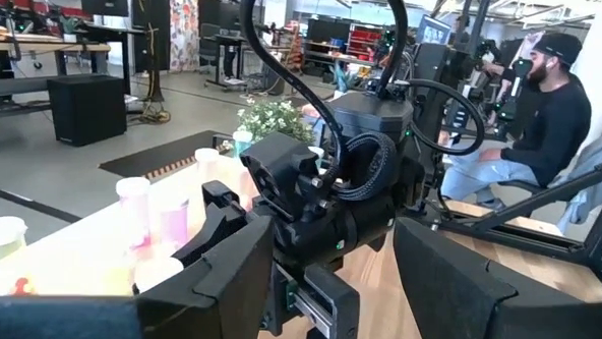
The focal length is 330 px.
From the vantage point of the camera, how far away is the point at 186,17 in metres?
5.919

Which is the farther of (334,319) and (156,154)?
(156,154)

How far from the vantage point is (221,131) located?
3840mm

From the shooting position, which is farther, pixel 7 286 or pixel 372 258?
pixel 372 258

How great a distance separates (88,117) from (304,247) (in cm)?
339.1

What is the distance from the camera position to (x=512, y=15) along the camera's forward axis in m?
4.476

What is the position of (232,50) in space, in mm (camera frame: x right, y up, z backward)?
(-1231, 2140, -5997)

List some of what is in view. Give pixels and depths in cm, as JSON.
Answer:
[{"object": "person", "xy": [547, 102], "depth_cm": 160.8}]

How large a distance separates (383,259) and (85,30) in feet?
13.252

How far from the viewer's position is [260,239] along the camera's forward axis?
0.285 ft

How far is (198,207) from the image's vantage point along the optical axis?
0.390m

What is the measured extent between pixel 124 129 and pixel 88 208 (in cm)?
154.8

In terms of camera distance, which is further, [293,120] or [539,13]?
[539,13]

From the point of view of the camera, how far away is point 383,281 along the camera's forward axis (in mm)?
527

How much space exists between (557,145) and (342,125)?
1.830m

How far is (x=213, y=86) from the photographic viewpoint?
596.7 centimetres

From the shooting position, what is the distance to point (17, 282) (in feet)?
0.771

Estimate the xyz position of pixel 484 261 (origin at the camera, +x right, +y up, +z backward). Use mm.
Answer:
(42, -21, -74)
